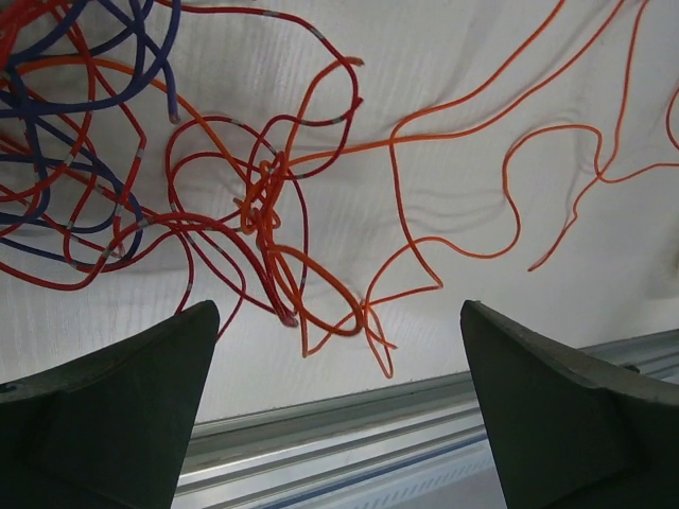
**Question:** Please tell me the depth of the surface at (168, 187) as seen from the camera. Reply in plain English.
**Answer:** 0.143 m, roughly.

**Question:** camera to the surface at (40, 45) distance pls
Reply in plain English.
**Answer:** Looks like 0.104 m.

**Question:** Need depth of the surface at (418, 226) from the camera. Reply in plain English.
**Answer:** It's 0.211 m away.

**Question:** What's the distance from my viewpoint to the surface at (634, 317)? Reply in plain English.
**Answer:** 0.431 m.

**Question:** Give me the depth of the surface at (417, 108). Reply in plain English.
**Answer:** 0.174 m, roughly.

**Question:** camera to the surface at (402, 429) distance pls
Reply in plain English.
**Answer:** About 0.321 m from the camera.

